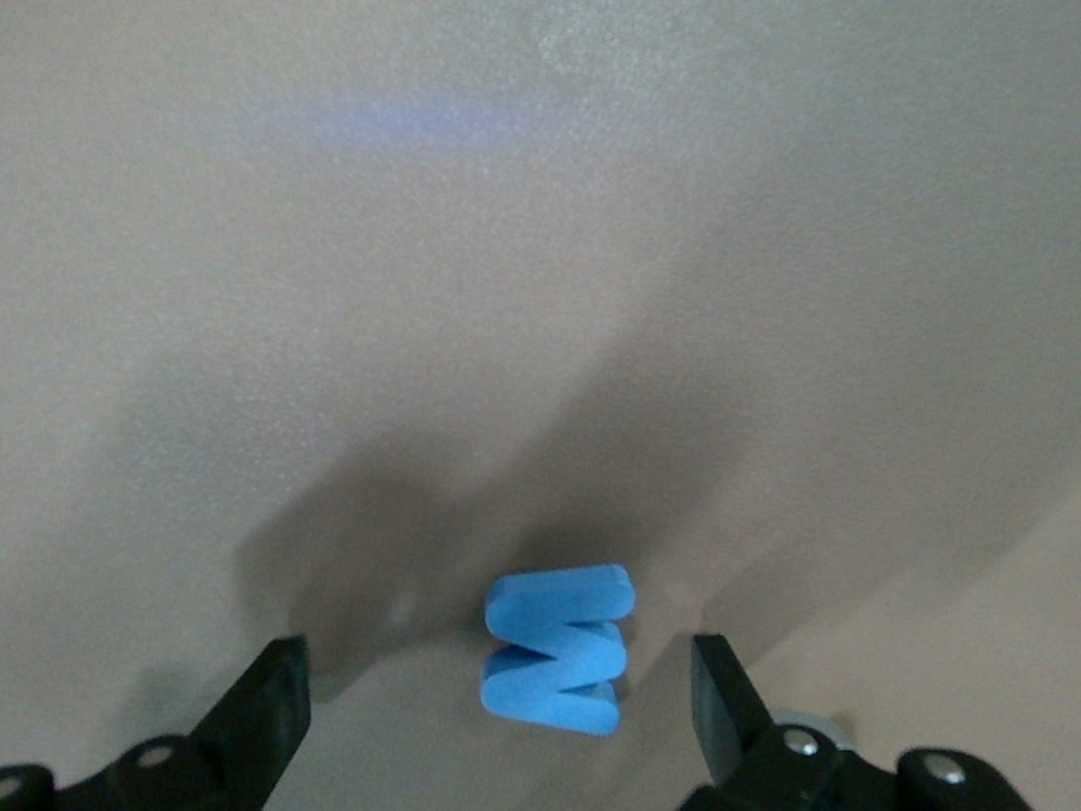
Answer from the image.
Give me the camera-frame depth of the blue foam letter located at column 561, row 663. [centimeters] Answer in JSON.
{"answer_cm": 14.0}
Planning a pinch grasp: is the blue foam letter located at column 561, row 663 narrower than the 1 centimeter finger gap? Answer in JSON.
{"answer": false}
